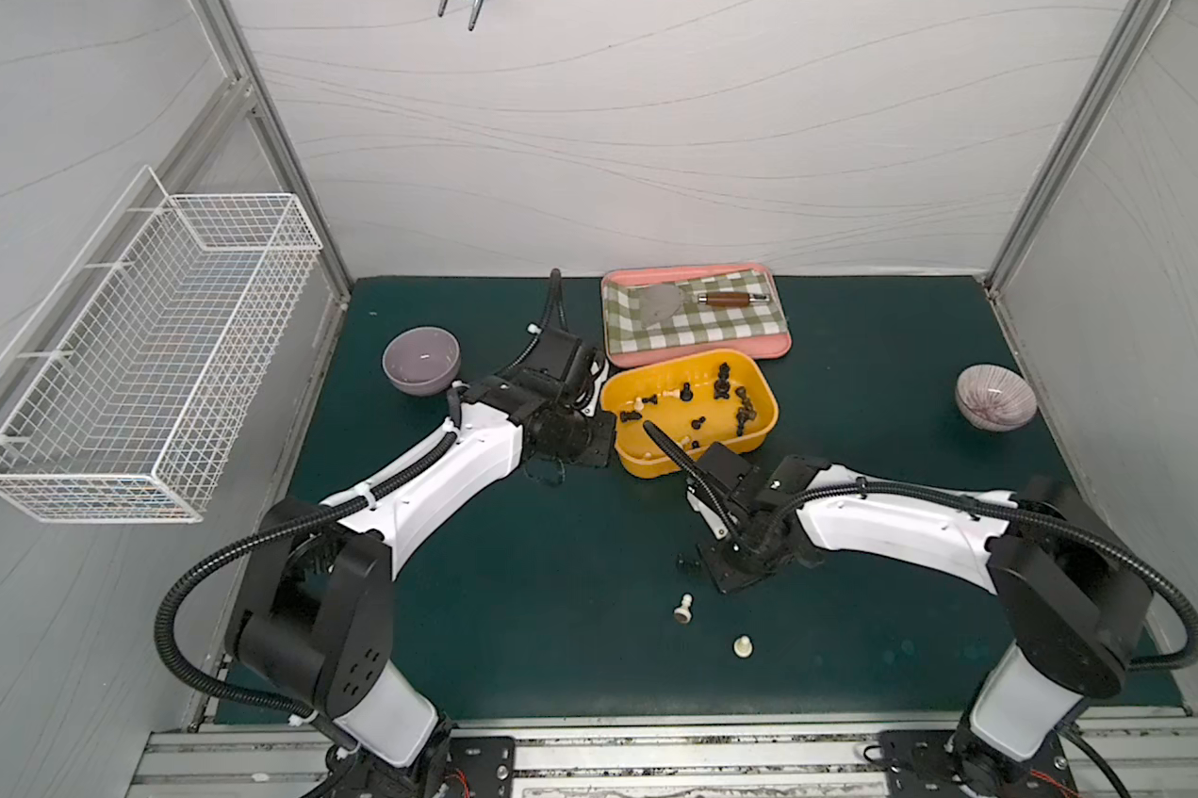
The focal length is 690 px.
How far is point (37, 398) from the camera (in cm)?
59.9
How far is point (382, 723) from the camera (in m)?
0.569
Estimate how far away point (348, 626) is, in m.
0.441
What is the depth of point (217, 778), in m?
0.764
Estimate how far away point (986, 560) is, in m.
0.477
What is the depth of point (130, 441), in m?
0.659
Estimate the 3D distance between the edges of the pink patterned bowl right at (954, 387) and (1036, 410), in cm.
11.6
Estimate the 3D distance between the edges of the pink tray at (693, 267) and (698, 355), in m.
0.185
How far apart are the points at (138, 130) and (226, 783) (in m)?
0.733
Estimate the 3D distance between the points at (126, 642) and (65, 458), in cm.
25.5
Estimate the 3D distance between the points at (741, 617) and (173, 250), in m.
0.792
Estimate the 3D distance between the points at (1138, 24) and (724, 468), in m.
0.800
